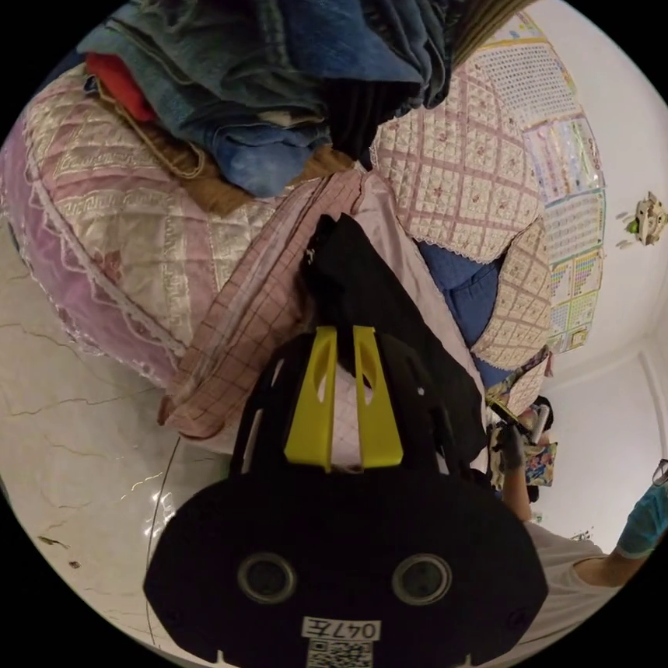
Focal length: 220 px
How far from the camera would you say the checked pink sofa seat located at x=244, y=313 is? It's roughly 7.6in from the lens.
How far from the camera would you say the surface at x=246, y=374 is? It's roughly 7.5in from the lens.
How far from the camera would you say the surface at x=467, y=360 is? It's roughly 41.5in from the lens.
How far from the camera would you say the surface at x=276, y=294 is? It's roughly 8.5in from the lens.
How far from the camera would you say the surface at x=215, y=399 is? It's roughly 7.3in from the lens.
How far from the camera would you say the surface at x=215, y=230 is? It's roughly 7.3in from the lens.
